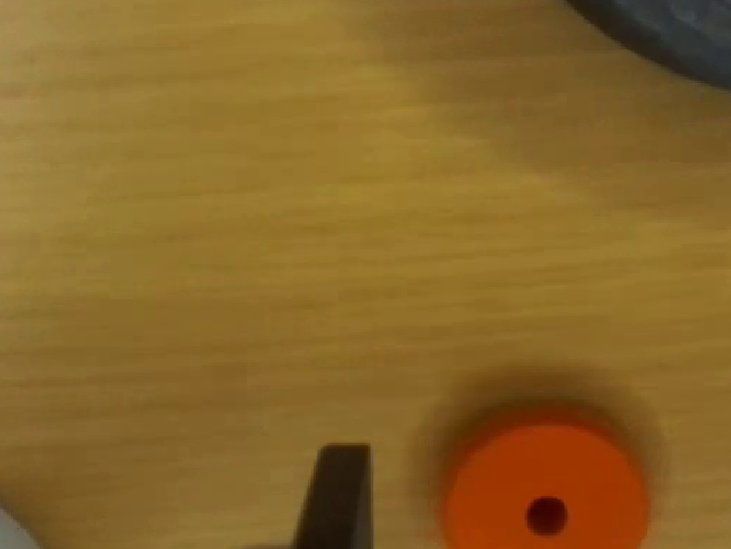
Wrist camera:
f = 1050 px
Distance of the point at (648, 3) from the lens? (Unit: millimetres)
=> roughly 123 mm
What is the distance between the camera and the point at (419, 155)? (Unit: millimetres)
=> roughly 177 mm
For this image, determine the depth of the orange disc at (548, 478). (Unit: millimetres)
=> roughly 180 mm
Tell me the distance between the camera and the point at (52, 292). (Unit: millimetres)
=> roughly 189 mm
